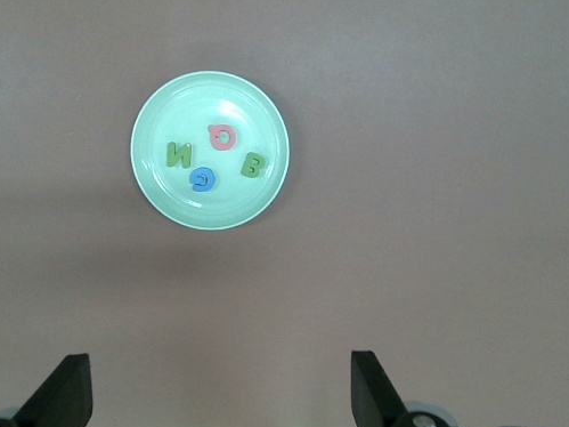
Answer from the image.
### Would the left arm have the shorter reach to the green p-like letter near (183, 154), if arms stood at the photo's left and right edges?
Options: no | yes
yes

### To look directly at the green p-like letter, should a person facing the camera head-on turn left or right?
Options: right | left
right

